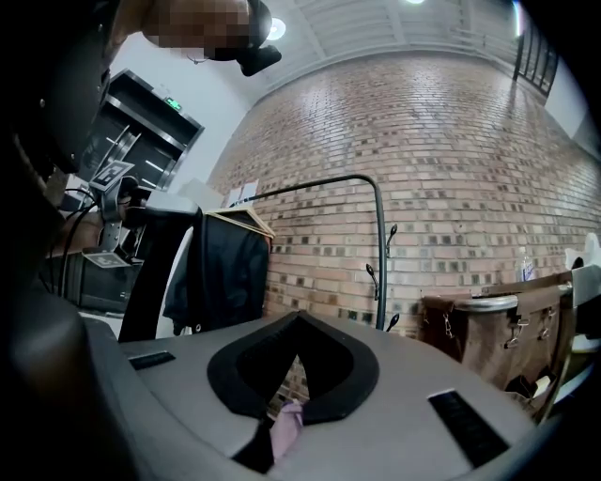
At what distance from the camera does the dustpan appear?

Not in this picture

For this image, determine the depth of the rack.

About 17.4 in

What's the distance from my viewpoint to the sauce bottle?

Not in frame

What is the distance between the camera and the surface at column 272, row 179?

About 48.5 in

